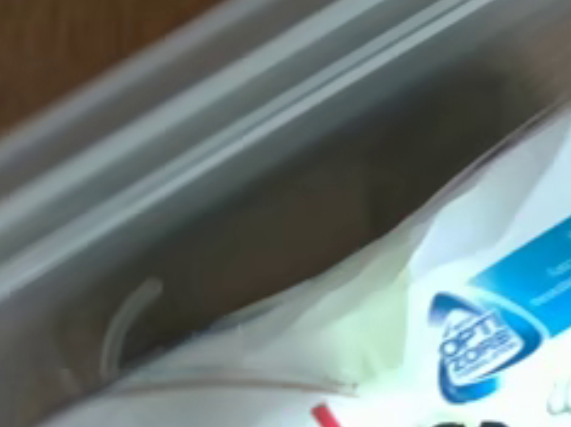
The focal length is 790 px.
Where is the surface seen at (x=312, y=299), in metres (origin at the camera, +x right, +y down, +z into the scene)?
(0.005, 0.014, 0.128)

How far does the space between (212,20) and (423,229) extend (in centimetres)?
6.5

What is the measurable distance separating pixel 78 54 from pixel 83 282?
45mm

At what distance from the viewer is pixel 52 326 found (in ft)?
0.57

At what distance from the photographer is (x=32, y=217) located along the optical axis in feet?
0.56

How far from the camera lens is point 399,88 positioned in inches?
6.10

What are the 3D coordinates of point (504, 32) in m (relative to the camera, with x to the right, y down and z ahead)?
(0.043, -0.036, 0.150)

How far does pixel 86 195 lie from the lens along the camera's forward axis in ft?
0.56

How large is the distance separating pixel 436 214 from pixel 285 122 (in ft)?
0.15

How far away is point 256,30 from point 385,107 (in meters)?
0.03

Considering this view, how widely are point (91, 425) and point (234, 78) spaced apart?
0.222ft

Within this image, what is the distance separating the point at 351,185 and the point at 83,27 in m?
0.06

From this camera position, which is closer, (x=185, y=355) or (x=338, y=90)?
(x=185, y=355)

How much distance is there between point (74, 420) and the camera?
14.1 cm

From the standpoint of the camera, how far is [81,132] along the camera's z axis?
0.17 meters

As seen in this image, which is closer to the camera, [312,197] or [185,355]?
[185,355]

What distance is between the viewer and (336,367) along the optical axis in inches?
4.96

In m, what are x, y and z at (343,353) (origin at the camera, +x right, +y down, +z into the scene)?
(0.009, 0.022, 0.126)

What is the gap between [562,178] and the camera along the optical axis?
0.12 meters

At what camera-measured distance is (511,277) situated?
118 millimetres
